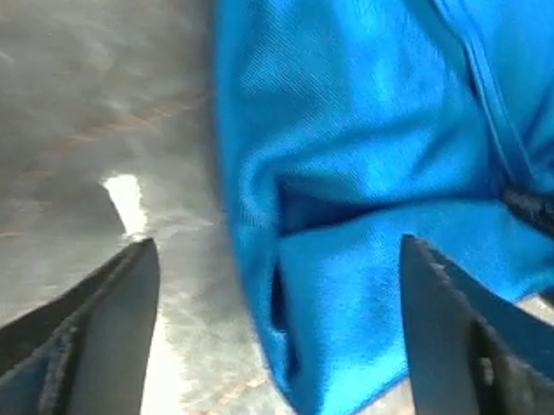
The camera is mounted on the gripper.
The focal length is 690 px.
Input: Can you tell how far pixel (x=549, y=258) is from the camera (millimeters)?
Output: 194 mm.
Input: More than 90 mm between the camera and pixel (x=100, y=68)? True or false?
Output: True.
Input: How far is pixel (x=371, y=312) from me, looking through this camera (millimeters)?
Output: 175 mm.
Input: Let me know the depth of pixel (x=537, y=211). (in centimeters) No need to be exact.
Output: 19 cm.
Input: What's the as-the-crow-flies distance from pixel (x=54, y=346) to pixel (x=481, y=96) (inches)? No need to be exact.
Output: 6 in.
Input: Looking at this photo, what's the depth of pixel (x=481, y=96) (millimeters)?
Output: 199 mm.
